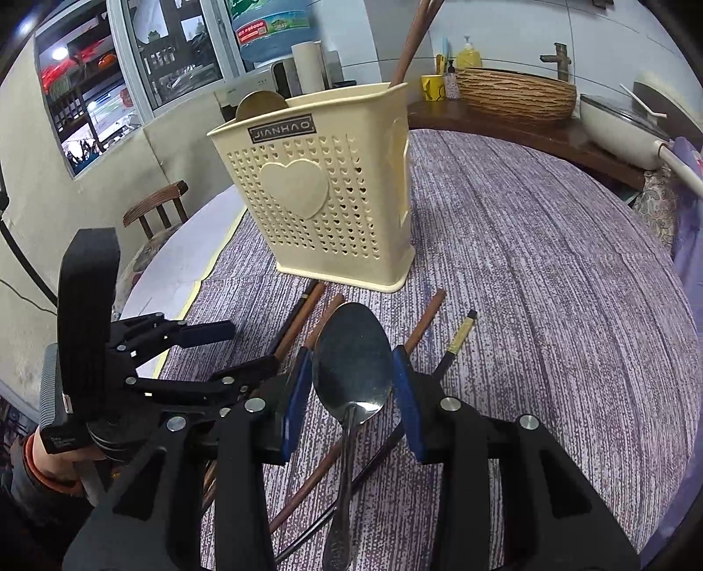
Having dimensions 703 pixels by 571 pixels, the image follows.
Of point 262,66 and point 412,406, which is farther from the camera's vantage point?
point 262,66

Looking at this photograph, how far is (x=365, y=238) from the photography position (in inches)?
7.59

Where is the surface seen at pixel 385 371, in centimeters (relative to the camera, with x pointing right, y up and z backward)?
(1.7, -4.2, -12.4)

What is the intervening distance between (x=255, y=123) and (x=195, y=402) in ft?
0.56

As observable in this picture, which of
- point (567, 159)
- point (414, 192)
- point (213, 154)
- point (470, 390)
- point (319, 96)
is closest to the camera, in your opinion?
point (470, 390)

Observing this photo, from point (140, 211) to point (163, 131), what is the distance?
300 mm

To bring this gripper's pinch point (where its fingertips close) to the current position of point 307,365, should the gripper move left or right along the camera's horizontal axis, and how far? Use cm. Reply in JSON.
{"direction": "left", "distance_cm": 1.9}

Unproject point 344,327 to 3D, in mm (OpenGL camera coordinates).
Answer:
(-3, -22, -134)

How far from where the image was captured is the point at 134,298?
0.31 meters

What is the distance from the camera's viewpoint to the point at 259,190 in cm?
19.4

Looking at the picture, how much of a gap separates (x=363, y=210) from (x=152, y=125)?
95.6 centimetres

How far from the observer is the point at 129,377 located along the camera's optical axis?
10.5 centimetres

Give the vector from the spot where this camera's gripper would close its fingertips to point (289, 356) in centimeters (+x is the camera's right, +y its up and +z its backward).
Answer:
(-4.8, -1.9, -7.1)

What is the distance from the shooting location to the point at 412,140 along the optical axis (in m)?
0.47

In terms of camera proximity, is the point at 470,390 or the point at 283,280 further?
the point at 283,280

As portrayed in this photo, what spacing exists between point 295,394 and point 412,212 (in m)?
0.26

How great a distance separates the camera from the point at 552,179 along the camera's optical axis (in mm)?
306

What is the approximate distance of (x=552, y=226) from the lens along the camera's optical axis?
23.9 centimetres

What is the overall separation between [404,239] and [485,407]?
0.458ft

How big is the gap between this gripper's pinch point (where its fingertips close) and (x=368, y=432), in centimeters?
6.0

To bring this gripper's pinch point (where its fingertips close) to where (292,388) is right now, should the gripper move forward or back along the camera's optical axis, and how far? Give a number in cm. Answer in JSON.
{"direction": "back", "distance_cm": 4.0}

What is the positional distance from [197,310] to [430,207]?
0.943 feet

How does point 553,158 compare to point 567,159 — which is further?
point 567,159

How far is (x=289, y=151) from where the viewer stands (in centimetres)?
15.5

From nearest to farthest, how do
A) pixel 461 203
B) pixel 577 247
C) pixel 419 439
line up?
1. pixel 419 439
2. pixel 577 247
3. pixel 461 203

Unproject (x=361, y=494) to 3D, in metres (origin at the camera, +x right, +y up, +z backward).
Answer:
(0.006, -0.122, -0.122)

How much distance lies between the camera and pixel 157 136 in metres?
0.65
